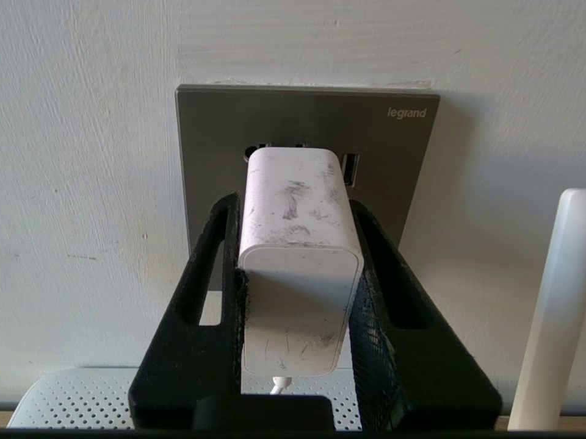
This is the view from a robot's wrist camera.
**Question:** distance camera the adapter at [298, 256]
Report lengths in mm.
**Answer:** 94 millimetres.

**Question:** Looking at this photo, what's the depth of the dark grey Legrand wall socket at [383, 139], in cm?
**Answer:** 14.3 centimetres.

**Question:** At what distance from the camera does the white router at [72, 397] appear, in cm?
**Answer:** 19.0 centimetres.

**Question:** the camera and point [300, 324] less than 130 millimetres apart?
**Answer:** Yes.

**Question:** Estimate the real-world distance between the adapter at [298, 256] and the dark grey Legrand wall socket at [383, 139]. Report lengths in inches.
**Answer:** 2.7 inches.

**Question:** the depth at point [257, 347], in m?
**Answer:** 0.111 metres.

